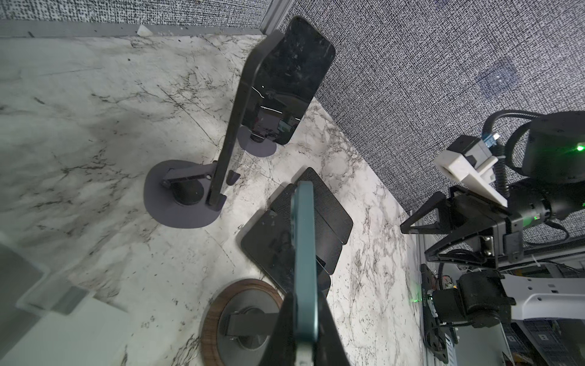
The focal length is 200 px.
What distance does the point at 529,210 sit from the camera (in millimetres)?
252

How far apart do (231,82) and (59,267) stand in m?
0.332

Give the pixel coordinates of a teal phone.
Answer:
(304,241)

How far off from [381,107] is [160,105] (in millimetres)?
553

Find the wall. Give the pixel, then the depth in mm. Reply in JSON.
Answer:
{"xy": [411, 79], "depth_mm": 543}

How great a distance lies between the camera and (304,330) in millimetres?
61

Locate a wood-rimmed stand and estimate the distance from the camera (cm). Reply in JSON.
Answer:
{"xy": [215, 316], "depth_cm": 20.0}

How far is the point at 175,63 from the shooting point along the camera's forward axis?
12.31 inches

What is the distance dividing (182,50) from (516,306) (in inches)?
28.32

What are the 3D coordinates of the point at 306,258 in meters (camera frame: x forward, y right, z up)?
(0.072, 0.002, -0.023)

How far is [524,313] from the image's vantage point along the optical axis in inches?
14.55

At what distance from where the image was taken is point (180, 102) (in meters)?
0.291

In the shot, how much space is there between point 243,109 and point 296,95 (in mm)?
180

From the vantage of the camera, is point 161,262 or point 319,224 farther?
point 319,224

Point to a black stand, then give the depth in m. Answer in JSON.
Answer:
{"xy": [231, 127], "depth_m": 0.136}

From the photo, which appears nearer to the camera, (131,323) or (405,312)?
(131,323)

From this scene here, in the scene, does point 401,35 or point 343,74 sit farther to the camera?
point 343,74

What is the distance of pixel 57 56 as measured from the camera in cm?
21.7

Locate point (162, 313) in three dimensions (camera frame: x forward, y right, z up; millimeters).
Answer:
(183, -124, -105)

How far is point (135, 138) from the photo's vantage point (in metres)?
0.231

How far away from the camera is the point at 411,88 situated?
1.812 ft
